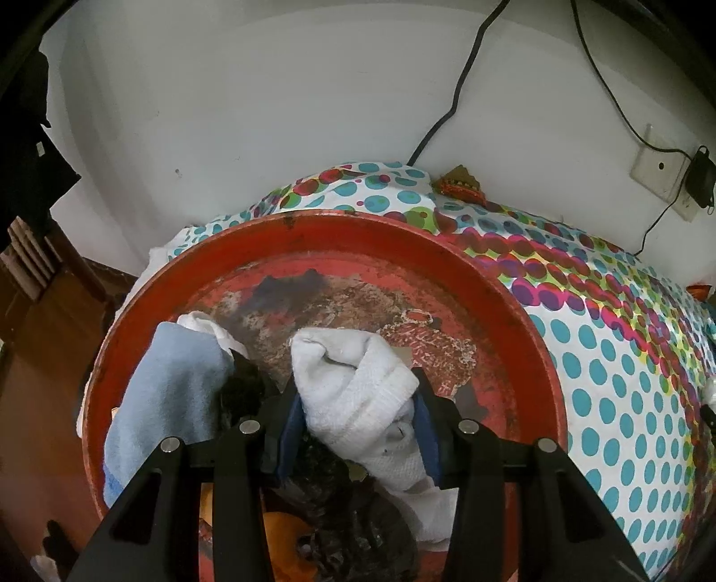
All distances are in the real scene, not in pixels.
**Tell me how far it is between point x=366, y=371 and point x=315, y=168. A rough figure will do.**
35 cm

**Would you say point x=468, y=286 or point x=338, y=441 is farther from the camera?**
point x=468, y=286

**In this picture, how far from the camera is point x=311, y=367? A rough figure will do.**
It's 10 cm away.

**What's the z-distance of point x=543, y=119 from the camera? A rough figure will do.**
21 cm.

